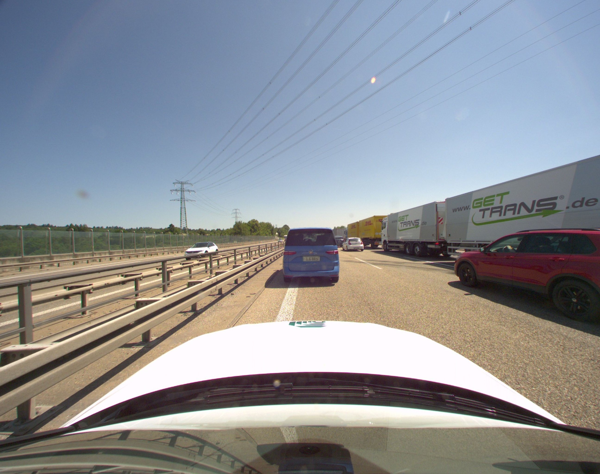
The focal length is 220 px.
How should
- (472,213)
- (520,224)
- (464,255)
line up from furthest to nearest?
1. (472,213)
2. (520,224)
3. (464,255)

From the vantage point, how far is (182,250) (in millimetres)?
40435

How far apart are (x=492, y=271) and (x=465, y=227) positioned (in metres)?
6.74

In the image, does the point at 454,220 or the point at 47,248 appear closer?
the point at 454,220

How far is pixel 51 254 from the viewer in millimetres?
20982

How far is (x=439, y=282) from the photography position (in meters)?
7.28

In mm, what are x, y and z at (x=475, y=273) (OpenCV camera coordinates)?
(4843, 1067, 6357)

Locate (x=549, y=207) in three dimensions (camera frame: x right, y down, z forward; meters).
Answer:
(8.17, -0.91, 7.48)

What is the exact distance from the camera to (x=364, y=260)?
14.6 metres

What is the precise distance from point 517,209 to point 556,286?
5908 mm

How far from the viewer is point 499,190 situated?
9322 mm

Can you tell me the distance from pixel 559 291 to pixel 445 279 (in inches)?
136

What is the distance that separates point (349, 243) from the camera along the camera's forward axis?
78.5ft

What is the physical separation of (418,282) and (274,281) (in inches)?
189

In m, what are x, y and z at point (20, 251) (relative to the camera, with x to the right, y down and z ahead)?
(-23.63, 1.27, 18.66)

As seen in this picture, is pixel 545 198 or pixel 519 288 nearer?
pixel 519 288

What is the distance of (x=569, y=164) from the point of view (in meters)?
6.88

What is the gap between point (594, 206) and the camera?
20.5ft

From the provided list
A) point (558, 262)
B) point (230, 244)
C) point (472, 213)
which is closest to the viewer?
point (558, 262)

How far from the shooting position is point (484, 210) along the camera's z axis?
10.3 meters

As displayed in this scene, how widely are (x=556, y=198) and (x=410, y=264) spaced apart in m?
6.08

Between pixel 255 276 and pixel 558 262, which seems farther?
pixel 255 276

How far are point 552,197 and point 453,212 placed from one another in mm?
4887
